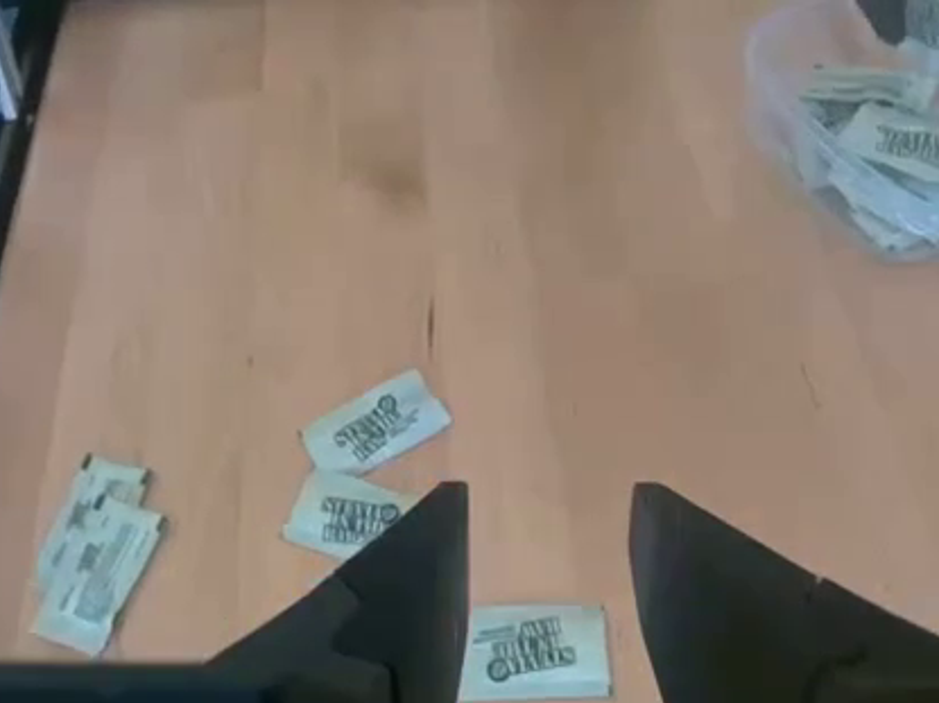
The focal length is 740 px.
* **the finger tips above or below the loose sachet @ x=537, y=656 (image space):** above
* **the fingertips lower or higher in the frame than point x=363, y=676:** higher
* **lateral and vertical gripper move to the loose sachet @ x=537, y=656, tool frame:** right 17mm, then down 136mm
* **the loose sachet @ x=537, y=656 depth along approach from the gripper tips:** 137mm
